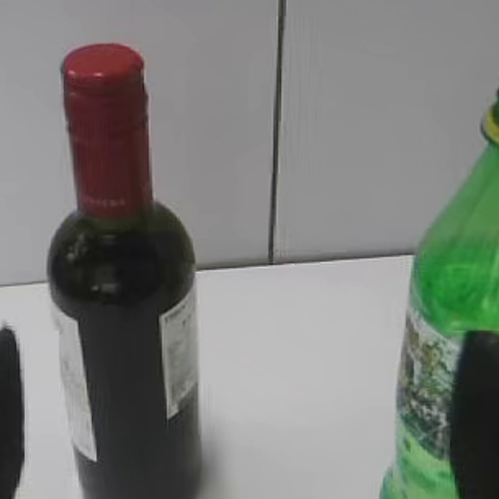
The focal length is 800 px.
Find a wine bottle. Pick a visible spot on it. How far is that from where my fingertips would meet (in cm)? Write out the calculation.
Where the fingertips would meet: pixel (235, 393), depth ≈ 12.0 cm
Wine bottle: pixel (120, 252), depth ≈ 29.8 cm
Ahead = object depth - fingertip depth = 29.8 - 12.0 = 17.8 cm
Right of the fingertips ≈ -4.0 cm
Down from the fingertips ≈ -0.4 cm
Total distance = sqrt(ahead^2 + right^2 + down^2) = sqrt(17.8^2 + (-4.0)^2 + (-0.4)^2) = 18.2 cm
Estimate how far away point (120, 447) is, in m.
0.339
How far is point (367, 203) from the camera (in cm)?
51.3
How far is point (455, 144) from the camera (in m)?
0.497
